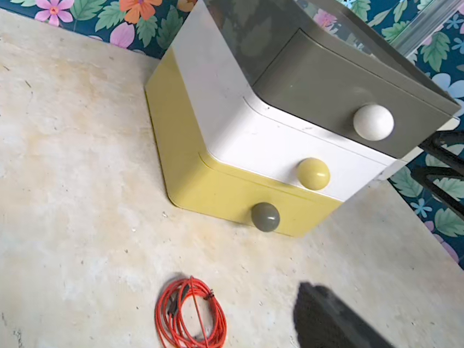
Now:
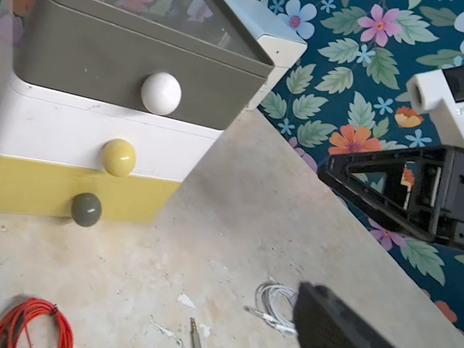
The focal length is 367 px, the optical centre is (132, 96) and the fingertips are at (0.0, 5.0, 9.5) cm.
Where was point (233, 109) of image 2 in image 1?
[409, 148]
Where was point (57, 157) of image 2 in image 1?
[257, 168]
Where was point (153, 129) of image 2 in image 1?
[346, 153]
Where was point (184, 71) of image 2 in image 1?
[393, 107]
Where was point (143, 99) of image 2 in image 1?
[355, 126]
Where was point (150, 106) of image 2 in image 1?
[362, 132]
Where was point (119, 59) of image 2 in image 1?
[343, 91]
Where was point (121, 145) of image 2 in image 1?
[316, 163]
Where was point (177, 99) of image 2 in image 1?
[390, 128]
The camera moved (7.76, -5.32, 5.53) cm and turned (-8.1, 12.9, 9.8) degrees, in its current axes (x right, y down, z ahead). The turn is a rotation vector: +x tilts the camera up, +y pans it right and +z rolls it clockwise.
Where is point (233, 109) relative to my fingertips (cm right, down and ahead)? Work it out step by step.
In image 1: (409, 148)
Lens distortion: small
With the camera's turn undone = (409, 148) rotated by (8.1, -12.9, -9.8) degrees = (296, 57)
Shift in x = 296 − 233 = 63 px
Pixels from centre = 296 − 132 = 164 px
Depth = (focal length × move right − pixels from centre × move ahead) / shift = (367 × 7.76 − 164 × 5.53) / 63 = (2847.92 − 906.92) / 63 = 1941 / 63 = 30.8 cm
Right of the camera = (x − centre x) × depth / focal length = (233 − 132) × 30.8 / 367 = 8.5 cm
Down from the camera = (y − centre y) × depth / focal length = (109 − 96) × 30.8 / 367 = 1.1 cm
Offset = (right, down, depth) − fingertips = (8.5, 1.1, 30.8) − (0.0, 5.0, 9.5) = (8.5, -3.9, 21.3) cm
Would closing now pinch that exact spot? no
